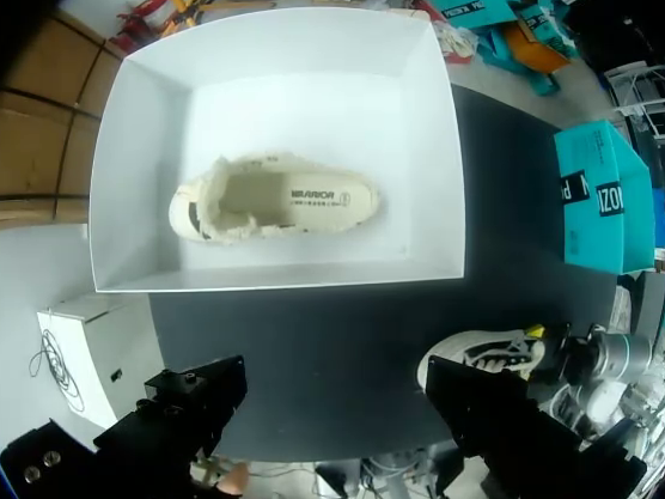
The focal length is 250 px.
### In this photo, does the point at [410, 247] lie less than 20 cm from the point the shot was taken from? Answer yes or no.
No

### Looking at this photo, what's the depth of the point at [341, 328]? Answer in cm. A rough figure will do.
34 cm

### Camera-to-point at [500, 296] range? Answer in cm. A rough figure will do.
36 cm

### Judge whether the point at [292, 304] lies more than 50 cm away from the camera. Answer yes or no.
No

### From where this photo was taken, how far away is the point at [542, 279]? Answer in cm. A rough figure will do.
36 cm

